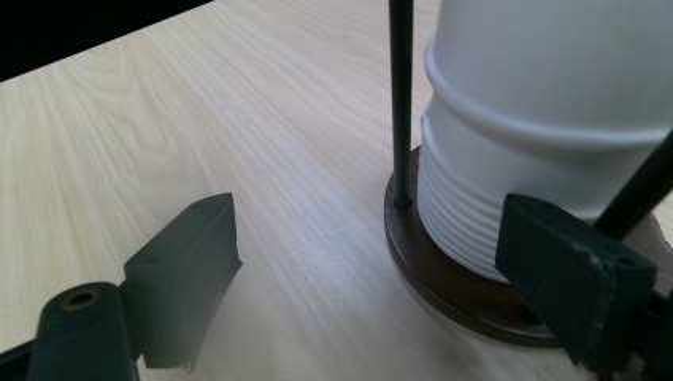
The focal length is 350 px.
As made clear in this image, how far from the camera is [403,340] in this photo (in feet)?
0.43

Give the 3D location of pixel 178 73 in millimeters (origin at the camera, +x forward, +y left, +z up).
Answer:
(280, 128, 95)

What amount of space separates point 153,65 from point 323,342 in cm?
27.6

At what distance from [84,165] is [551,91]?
9.96 inches

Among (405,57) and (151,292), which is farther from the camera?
(405,57)

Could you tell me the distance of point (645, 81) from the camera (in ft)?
0.24

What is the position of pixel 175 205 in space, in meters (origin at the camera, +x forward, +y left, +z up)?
(0.189, 0.088, -0.009)

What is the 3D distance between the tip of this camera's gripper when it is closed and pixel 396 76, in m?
0.04

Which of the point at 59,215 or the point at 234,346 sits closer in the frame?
the point at 234,346

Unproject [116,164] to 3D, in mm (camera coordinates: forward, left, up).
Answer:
(217, 139, 16)

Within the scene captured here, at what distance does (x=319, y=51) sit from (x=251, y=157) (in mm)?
122

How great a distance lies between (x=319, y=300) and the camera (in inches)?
5.70

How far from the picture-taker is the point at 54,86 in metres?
0.29

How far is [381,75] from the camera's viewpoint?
0.805ft

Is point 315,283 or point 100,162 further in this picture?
point 100,162

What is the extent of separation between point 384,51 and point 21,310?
0.27 meters

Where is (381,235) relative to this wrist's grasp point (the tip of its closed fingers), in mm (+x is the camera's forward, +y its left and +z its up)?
(49, -13, -15)

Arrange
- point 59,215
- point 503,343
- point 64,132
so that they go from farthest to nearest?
point 64,132 → point 59,215 → point 503,343

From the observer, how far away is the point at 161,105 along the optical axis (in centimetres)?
25.4

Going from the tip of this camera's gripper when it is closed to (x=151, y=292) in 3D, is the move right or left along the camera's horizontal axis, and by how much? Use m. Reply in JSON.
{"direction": "left", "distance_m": 0.042}

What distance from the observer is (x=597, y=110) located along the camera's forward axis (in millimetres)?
78

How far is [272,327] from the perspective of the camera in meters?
0.14

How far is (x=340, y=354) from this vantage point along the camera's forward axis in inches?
5.13

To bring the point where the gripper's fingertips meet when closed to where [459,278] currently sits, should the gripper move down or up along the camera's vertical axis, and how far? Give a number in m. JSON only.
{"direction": "down", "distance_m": 0.028}

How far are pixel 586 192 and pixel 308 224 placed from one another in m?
0.12

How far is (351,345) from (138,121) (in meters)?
0.21

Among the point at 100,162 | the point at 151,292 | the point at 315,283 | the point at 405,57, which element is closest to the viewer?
the point at 151,292
